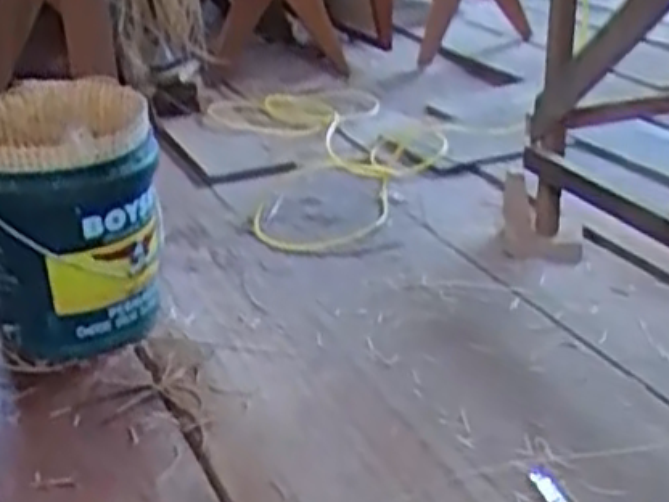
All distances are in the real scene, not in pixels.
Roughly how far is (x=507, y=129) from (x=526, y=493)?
2.964 ft

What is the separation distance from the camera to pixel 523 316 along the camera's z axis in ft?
5.493

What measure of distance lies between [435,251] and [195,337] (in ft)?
1.620

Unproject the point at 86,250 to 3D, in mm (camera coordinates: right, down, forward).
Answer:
(-373, -1, 1553)

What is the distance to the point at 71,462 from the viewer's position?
1401 millimetres

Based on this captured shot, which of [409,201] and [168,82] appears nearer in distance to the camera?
[409,201]

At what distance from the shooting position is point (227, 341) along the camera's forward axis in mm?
1647

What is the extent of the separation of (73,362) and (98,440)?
0.193 m

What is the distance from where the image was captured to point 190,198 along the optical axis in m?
2.204

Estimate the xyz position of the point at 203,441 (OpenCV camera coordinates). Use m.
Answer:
(-0.183, 0.266, 1.421)

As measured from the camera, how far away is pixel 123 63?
252.5 centimetres

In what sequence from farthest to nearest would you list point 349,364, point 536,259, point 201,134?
point 201,134, point 536,259, point 349,364

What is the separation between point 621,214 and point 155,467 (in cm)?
84.0

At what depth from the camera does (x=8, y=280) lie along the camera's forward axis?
5.198 ft

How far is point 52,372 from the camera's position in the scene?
1.602m

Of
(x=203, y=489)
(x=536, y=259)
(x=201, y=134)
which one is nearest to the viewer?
(x=203, y=489)

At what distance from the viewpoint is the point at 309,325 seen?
1.673 metres

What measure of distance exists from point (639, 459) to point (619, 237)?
1.744 ft

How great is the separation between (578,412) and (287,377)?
1.443 ft

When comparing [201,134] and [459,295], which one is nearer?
[459,295]

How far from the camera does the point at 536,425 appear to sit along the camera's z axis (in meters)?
1.408

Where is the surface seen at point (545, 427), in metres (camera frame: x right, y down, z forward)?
(0.301, 0.251, 1.415)
